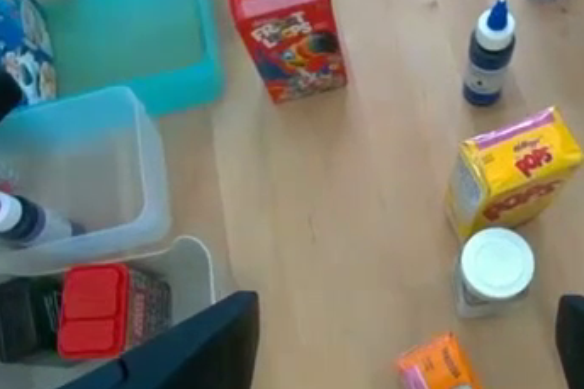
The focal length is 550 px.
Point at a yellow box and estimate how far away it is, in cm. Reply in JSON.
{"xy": [516, 162], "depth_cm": 34.0}
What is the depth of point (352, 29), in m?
0.530
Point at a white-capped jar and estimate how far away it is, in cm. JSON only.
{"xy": [494, 265], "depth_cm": 34.1}
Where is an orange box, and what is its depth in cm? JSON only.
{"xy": [442, 384], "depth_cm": 30.6}
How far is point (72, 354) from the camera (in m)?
0.377
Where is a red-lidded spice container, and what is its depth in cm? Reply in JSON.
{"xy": [117, 299], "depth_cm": 38.4}
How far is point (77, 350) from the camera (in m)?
0.375
